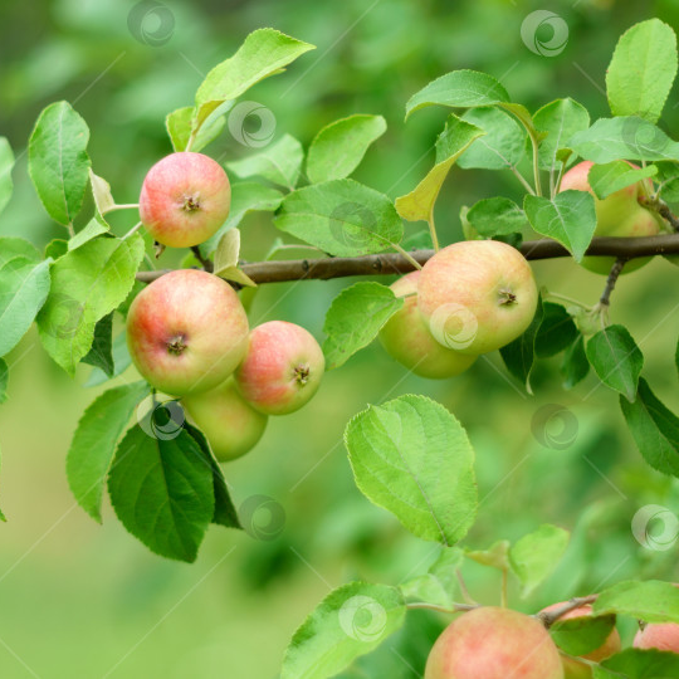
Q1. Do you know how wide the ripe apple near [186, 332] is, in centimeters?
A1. 5.7 cm

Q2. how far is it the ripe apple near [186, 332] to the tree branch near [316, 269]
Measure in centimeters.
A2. 9.2 cm

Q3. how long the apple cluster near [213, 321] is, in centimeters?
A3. 13.7 cm

